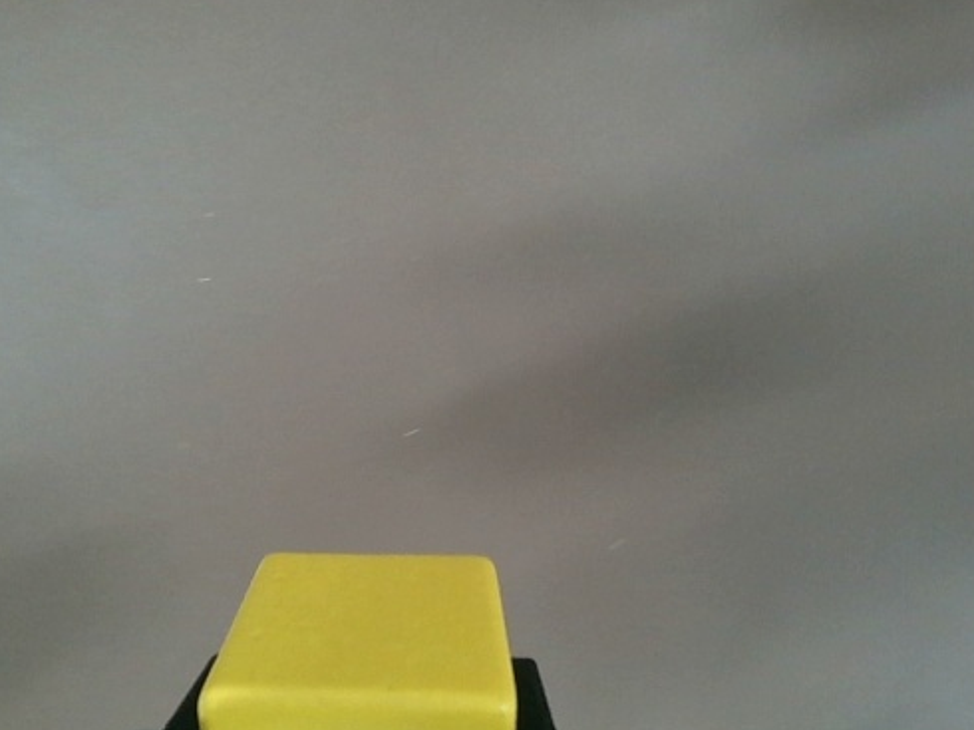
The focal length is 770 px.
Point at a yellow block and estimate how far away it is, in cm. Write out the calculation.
Location: (358, 697)
Opposite edges: (201, 725), (513, 725)
Size in the image = 513 - 201 = 312 px
Physical size ≈ 5.3 cm
Distance from the camera = focal length · physical size / size in the image = 770 · 5.3 / 312 = 13.1 cm
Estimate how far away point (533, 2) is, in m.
0.395
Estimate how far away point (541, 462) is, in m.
0.468
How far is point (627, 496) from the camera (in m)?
0.480
